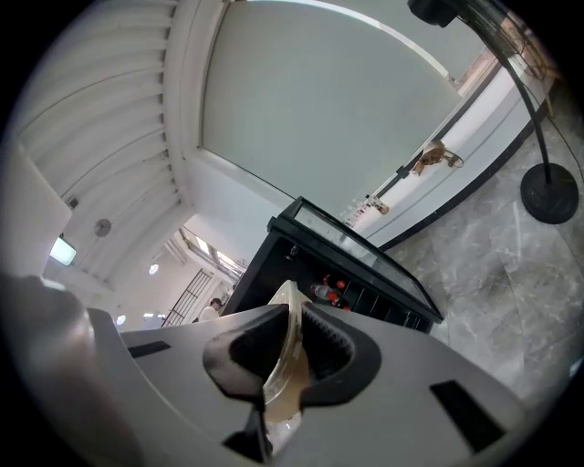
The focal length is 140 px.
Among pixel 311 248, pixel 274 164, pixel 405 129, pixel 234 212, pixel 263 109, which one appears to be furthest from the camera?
pixel 234 212

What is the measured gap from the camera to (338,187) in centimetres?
137.5

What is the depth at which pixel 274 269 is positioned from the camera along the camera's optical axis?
1.593ft

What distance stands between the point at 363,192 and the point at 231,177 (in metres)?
1.537

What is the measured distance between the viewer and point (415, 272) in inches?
36.73

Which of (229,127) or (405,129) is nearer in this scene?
(405,129)

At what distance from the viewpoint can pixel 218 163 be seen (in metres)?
1.596

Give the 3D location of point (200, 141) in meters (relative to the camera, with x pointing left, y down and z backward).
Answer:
(1.362, -1.341, -1.551)

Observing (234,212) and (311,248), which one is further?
(234,212)

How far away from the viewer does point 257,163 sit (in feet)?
5.025

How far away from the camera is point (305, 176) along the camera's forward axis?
4.708 feet

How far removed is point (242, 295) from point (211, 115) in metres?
2.050

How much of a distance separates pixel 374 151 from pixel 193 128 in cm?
218.3

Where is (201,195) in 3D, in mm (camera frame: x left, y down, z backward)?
(1598, -667, -2066)

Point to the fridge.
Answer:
[338, 275]

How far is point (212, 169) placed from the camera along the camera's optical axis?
1.565 meters

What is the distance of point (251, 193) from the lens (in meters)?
1.606

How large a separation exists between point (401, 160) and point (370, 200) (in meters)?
0.482
